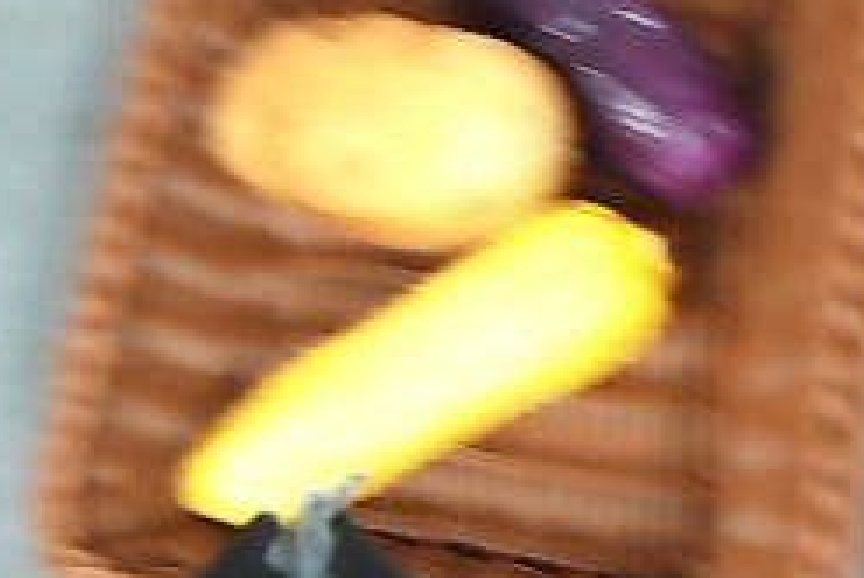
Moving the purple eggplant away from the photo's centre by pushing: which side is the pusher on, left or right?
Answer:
left
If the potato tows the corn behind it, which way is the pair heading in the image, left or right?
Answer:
left
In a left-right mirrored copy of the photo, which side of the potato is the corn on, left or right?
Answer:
left
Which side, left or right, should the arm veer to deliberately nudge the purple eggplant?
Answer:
right
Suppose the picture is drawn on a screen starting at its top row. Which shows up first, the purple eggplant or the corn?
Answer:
the purple eggplant
